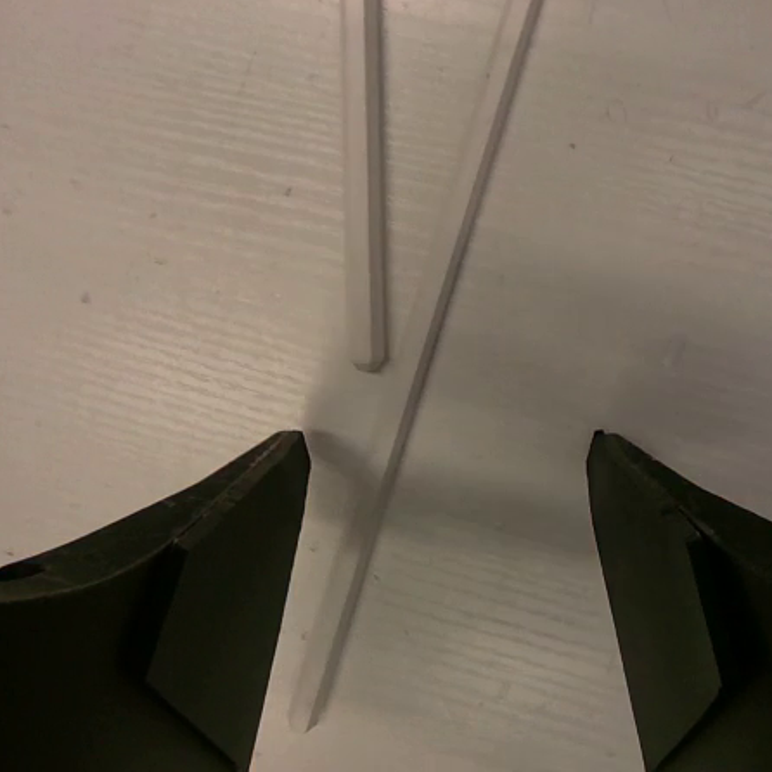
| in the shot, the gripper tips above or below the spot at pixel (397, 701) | Above. |
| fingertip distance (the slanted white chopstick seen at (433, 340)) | 2.4 cm. |
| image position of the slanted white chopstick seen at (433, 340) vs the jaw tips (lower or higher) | Higher. |
